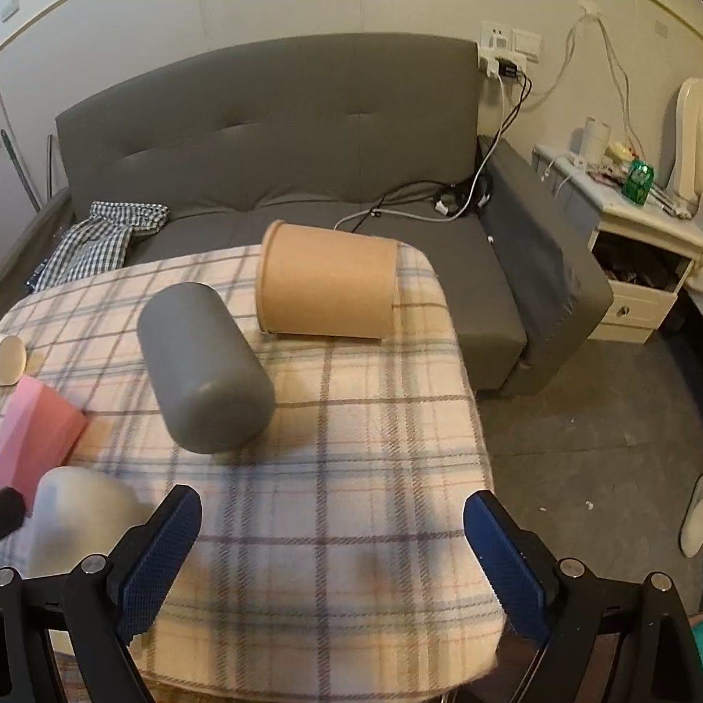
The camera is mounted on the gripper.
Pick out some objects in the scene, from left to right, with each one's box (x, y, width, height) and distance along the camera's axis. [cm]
1. white cylindrical container: [25, 466, 128, 189], 14.0 cm
2. checkered cloth: [33, 201, 135, 91], 69.0 cm
3. gray cylinder: [138, 283, 137, 171], 18.2 cm
4. brown paper bucket: [255, 221, 144, 118], 22.0 cm

